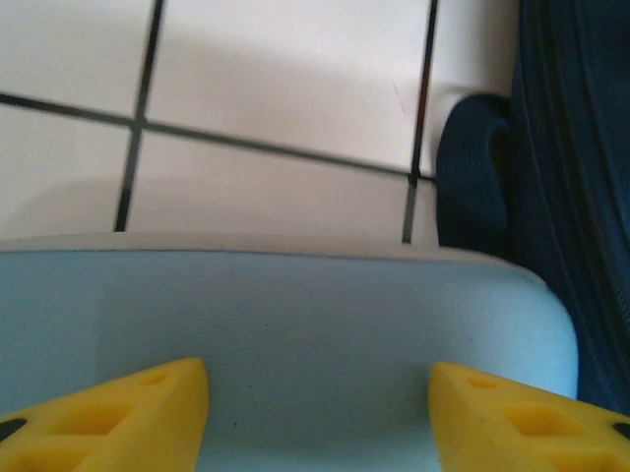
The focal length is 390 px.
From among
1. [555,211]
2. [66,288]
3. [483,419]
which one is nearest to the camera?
[483,419]

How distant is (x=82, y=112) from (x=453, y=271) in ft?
0.404

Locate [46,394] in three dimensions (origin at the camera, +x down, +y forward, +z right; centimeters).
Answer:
(3.4, 8.4, -5.8)

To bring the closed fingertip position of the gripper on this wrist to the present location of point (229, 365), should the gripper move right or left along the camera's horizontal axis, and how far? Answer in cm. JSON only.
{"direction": "left", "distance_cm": 2.0}

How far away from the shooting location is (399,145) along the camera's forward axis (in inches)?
5.71

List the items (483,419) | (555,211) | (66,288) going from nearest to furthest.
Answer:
1. (483,419)
2. (66,288)
3. (555,211)

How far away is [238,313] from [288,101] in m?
0.081

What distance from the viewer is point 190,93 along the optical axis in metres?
0.131

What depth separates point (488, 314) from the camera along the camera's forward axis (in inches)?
3.87

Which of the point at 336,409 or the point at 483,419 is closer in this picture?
the point at 483,419

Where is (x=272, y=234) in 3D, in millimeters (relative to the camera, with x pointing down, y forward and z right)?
(-1, 134, -14)

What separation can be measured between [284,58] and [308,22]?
0.017m

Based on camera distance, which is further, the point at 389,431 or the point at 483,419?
the point at 389,431

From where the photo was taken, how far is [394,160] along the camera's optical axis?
14.4cm

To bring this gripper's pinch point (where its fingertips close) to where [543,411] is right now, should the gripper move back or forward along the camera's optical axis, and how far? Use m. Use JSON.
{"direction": "back", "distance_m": 0.024}

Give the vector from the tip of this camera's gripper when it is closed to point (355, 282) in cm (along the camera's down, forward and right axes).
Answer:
(-2.3, 0.0, 0.9)

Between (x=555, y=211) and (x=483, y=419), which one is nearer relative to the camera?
(x=483, y=419)

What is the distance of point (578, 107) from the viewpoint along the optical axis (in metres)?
0.112

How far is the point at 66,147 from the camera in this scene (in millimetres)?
123

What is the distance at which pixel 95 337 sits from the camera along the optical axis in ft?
0.282

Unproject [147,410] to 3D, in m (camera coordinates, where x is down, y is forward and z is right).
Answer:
(0.030, 0.067, -0.029)

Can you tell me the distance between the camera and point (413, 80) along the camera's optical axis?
0.482 feet

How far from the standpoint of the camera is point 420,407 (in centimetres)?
9.3

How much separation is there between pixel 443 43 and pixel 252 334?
0.132 meters

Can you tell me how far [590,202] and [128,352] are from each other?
0.125m

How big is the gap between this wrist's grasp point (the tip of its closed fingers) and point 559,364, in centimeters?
6.5

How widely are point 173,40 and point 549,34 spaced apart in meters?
0.120
